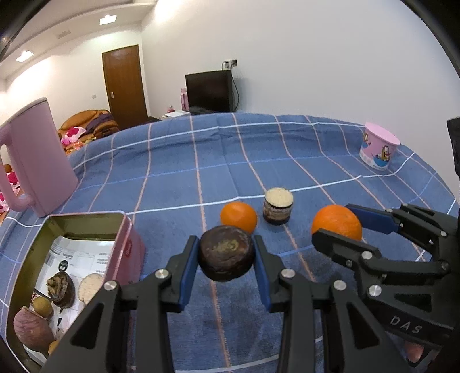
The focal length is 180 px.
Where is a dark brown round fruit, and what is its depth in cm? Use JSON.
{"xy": [227, 253], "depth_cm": 10.0}
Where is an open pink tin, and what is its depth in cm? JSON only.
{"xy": [126, 247], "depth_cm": 13.2}
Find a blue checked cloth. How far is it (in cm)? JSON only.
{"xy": [201, 178], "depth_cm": 27.0}
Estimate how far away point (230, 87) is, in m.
1.342
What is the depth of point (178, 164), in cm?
30.1
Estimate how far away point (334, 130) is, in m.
0.344
